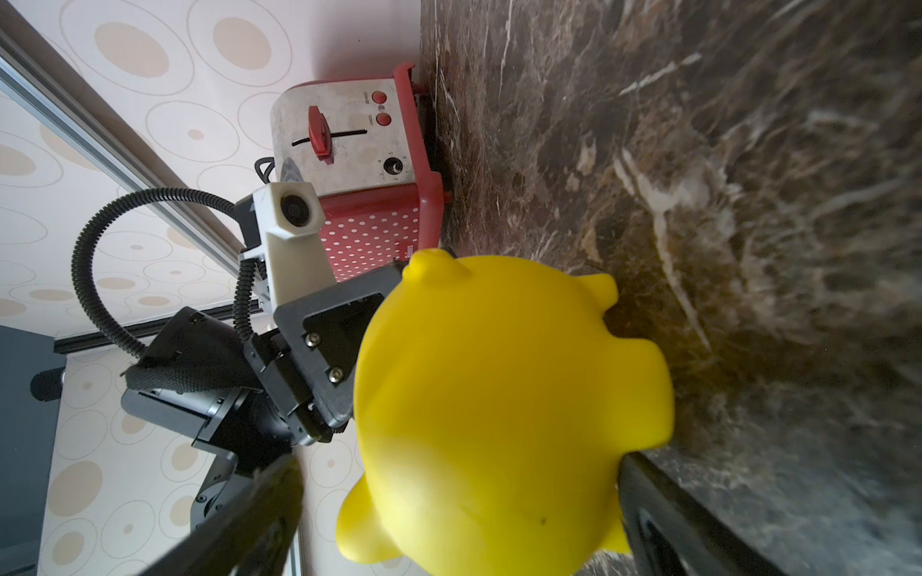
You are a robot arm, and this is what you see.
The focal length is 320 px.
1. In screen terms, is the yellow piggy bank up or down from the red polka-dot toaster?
Down
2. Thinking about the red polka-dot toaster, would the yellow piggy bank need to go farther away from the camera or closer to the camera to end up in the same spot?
Farther
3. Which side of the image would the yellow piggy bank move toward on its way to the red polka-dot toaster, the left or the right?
Left
